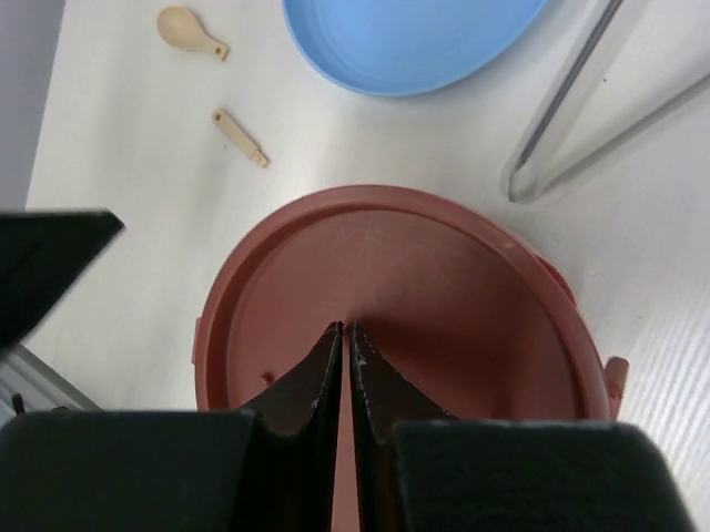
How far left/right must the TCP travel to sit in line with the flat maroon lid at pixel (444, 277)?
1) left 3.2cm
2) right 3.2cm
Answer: 2
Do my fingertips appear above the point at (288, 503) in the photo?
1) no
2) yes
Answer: 2
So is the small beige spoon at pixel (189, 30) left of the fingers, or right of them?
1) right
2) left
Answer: 2
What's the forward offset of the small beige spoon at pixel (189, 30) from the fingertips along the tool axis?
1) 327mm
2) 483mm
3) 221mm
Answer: 1
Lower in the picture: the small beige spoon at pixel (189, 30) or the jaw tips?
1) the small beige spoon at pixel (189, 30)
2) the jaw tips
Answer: 2
